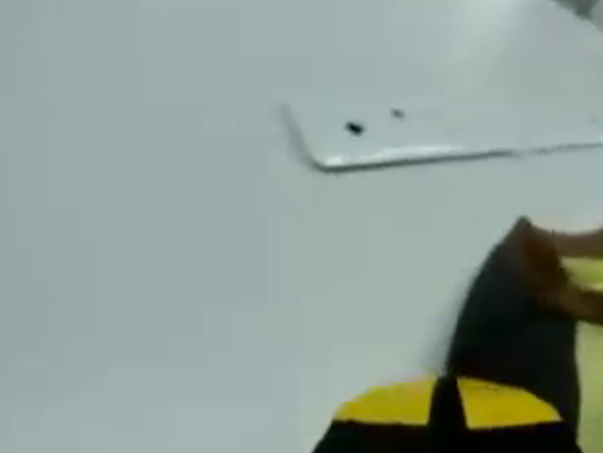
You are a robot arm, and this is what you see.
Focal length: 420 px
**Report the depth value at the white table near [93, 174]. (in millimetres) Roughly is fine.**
174

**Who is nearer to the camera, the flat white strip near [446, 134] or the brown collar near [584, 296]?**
brown collar

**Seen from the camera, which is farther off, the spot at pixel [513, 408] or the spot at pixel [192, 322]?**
spot at pixel [192, 322]

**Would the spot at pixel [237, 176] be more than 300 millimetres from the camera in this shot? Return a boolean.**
false

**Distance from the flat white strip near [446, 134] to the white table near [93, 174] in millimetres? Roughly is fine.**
192

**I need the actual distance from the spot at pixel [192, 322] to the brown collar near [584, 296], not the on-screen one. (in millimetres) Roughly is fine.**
154

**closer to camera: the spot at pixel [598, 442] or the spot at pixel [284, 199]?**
spot at pixel [598, 442]

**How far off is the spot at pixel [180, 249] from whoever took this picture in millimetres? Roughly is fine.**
155

